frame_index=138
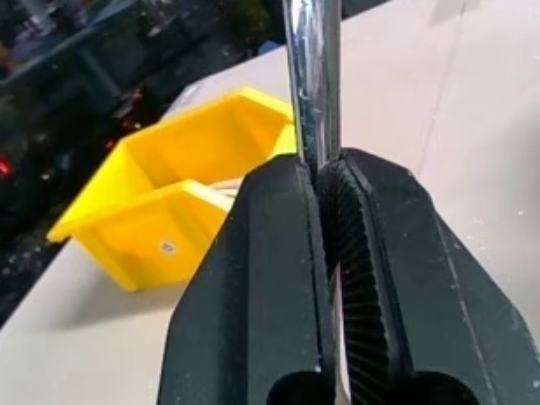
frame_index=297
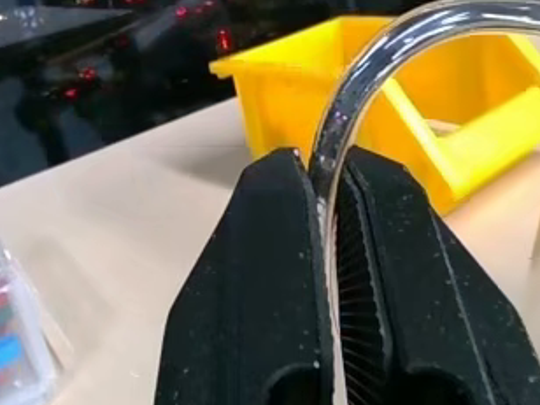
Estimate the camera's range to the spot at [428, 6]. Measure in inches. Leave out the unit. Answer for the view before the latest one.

23.2

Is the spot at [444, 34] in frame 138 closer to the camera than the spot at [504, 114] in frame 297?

no

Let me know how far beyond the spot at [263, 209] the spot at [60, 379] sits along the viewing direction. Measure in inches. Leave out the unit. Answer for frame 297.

7.9

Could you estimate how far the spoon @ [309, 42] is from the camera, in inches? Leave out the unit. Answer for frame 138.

3.8

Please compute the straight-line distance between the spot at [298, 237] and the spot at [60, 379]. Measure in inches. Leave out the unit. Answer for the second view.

9.1

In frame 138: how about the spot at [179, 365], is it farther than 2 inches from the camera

yes

